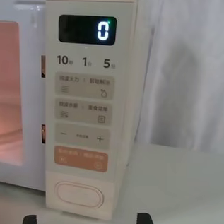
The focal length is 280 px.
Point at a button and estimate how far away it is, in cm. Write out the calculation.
Location: (76, 195)
Edge pixels: (55, 189), (103, 200)
Span in the image = √((103 - 55)² + (200 - 189)²) = 49 px
Actual span ≈ 5.6 cm
Distance = focal length · actual span / span in the image = 280 · 5.6 / 49 = 32.0 cm
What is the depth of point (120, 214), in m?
0.350
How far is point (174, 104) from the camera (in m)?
0.584
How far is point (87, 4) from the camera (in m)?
0.238
